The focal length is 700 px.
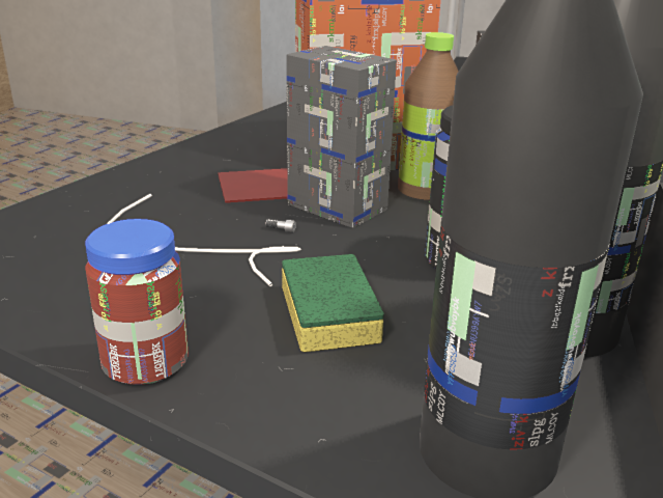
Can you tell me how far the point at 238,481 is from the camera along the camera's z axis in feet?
1.425

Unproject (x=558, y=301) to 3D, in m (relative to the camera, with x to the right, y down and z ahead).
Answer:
(0.112, 0.026, 0.339)

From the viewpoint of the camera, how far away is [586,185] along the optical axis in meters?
0.312

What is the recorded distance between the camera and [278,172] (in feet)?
2.770

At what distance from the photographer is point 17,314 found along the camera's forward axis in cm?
56.7

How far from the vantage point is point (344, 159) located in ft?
2.269

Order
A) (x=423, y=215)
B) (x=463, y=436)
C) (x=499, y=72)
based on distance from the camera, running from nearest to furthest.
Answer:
(x=499, y=72)
(x=463, y=436)
(x=423, y=215)

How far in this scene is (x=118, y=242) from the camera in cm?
45.6

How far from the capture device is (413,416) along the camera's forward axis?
0.465 metres

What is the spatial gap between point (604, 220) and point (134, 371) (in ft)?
1.045

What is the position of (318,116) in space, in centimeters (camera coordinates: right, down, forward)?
(-1.3, -13.1, 69.3)

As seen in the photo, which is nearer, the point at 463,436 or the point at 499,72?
the point at 499,72

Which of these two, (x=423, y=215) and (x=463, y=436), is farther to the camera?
(x=423, y=215)

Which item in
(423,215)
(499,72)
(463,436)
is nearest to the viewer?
(499,72)

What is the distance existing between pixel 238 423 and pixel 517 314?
0.207m

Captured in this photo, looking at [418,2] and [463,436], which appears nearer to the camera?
[463,436]

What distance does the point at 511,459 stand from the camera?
386mm

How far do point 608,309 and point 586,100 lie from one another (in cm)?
25.9

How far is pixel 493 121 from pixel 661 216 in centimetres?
26.6

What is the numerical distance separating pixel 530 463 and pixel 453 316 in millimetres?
100

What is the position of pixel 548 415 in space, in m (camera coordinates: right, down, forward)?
(0.118, 0.091, 0.376)

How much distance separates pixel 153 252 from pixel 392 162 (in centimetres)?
46.6

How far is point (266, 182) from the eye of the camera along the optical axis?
817 mm
